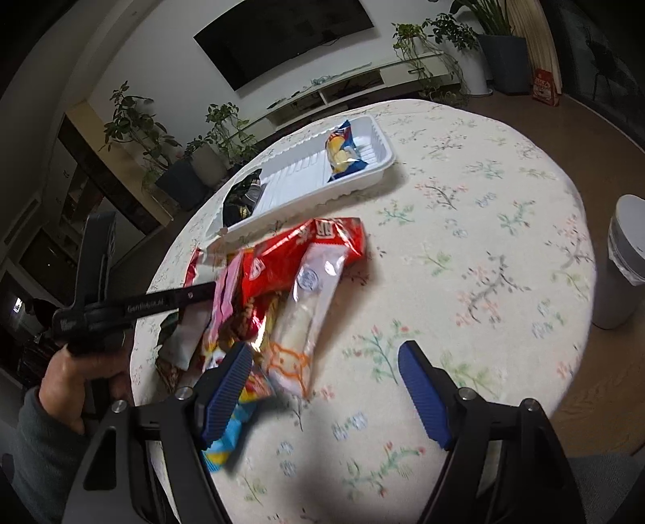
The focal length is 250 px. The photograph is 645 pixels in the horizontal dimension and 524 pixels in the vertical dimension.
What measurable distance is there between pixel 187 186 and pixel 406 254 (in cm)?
254.6

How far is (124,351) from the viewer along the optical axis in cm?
16.6

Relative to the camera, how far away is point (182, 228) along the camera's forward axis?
215.1cm

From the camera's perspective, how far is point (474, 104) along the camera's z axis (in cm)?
122.6

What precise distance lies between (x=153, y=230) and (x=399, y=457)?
11.328 feet

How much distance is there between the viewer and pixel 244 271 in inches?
8.20

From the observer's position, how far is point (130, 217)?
240.6cm

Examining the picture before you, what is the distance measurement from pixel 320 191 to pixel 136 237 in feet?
11.772

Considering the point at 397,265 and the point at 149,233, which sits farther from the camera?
the point at 149,233

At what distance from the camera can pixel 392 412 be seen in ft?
0.410

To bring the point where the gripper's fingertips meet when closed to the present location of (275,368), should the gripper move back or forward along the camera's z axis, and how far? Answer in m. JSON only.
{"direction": "forward", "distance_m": 0.035}

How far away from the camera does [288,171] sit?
0.389m

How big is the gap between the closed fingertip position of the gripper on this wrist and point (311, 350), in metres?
0.034

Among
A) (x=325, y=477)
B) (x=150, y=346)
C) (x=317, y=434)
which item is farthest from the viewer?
(x=150, y=346)

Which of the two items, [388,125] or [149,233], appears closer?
[388,125]

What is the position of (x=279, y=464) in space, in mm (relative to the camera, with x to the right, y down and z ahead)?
(-29, 122, 129)

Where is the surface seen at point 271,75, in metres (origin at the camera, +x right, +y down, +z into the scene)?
(-0.448, -1.764, 1.568)

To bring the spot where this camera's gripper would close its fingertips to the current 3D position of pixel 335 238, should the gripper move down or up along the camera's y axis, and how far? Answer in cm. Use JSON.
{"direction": "up", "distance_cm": 6.7}

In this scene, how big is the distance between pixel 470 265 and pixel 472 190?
9.1cm

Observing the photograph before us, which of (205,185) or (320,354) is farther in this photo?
(205,185)

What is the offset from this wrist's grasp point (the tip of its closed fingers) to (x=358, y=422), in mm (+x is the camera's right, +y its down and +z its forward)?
(20, 49, 1)

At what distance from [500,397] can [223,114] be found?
7.610 feet

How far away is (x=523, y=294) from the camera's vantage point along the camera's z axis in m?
0.123

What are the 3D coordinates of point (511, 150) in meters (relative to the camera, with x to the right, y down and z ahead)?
(0.220, -0.151, 0.196)

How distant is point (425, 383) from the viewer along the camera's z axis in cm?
8.3

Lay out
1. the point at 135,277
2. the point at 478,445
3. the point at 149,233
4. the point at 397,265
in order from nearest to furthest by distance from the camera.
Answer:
the point at 478,445 < the point at 397,265 < the point at 135,277 < the point at 149,233

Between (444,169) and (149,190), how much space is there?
9.967ft
